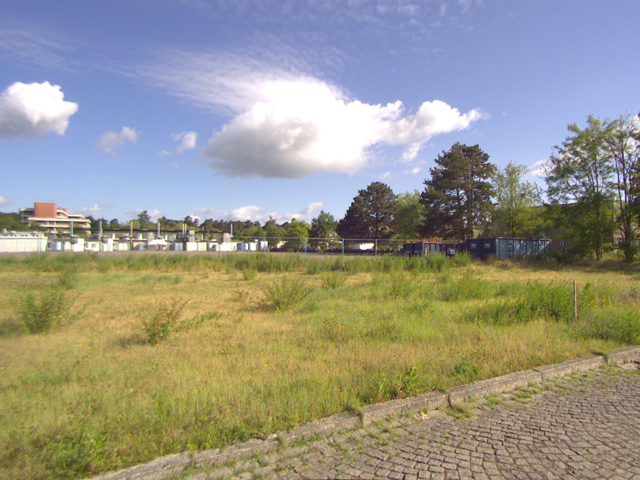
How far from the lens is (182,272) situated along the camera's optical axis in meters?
18.2

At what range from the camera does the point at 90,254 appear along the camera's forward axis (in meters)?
26.5

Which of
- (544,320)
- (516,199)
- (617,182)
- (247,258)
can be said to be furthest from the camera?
(516,199)

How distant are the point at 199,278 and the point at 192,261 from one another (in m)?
6.40

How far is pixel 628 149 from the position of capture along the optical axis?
25.9 m

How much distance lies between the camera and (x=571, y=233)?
28048 millimetres

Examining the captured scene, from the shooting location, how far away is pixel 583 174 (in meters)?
28.9

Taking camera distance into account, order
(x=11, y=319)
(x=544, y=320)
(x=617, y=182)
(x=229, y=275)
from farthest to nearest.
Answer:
1. (x=617, y=182)
2. (x=229, y=275)
3. (x=11, y=319)
4. (x=544, y=320)

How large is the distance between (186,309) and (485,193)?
223 feet

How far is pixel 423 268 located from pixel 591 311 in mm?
9856

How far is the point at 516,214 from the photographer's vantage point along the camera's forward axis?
188 ft

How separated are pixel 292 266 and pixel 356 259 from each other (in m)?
3.10

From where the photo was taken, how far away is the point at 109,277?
15069mm

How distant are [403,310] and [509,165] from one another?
6170 cm

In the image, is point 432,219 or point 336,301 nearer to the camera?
point 336,301

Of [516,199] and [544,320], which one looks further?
[516,199]

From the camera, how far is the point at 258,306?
9.29 meters

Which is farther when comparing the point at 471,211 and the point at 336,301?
the point at 471,211

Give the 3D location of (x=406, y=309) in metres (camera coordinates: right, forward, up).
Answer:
(1.77, 7.94, -1.37)

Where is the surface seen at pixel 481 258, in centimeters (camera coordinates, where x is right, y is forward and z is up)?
(981, 2334, -109)

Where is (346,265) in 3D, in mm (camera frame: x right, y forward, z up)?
(1234, 17926, -1112)

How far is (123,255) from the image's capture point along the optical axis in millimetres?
24885

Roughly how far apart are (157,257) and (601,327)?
22942 mm
